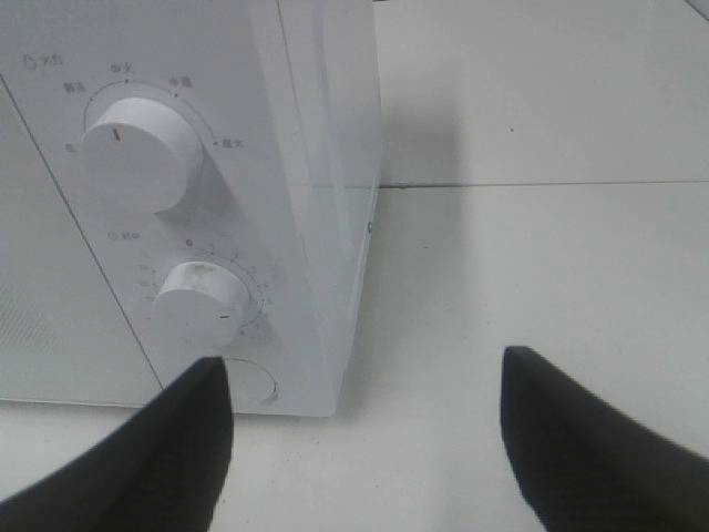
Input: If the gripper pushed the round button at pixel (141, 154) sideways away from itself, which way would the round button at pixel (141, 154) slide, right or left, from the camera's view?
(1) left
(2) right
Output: 1
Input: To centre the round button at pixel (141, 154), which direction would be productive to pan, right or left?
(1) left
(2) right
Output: 1
